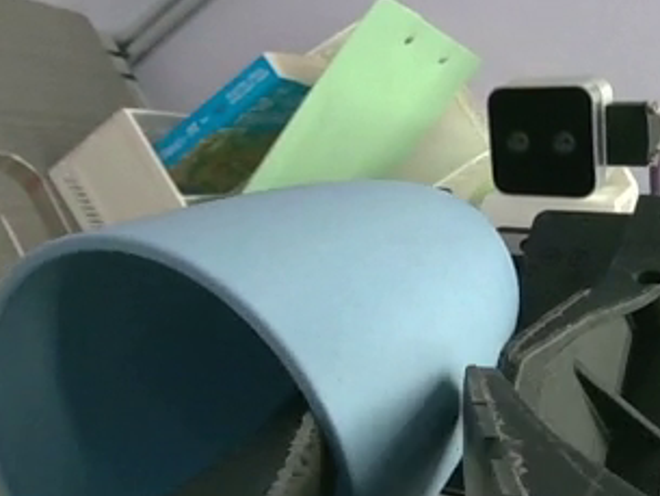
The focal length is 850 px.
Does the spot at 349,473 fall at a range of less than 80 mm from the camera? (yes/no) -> no
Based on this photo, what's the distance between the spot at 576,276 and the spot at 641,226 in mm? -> 28
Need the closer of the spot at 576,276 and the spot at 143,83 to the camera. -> spot at 576,276
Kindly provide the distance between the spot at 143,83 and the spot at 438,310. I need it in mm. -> 875
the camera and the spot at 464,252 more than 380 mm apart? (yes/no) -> no
